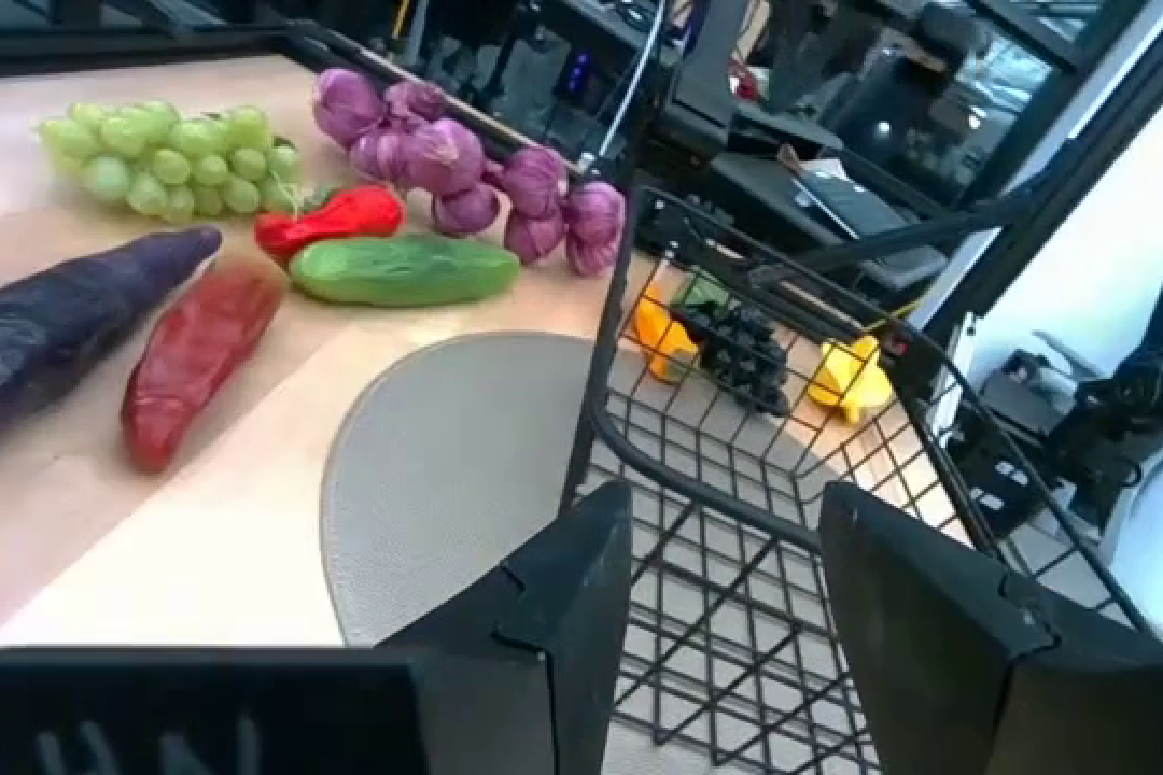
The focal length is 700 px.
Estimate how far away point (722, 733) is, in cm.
30.1
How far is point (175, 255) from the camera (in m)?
0.322
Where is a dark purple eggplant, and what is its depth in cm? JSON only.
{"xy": [41, 326], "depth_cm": 24.2}
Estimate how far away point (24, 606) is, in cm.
19.7
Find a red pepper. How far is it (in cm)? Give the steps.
Position in the image: (209, 326)
Endpoints: (155, 328), (226, 380)
Apparent span = √((226 - 155)² + (380 - 328)²) = 88 px
Real span ≈ 3.4 cm
Depth = focal length × real span / apparent span = 700 × 3.4 / 88 = 27.0 cm
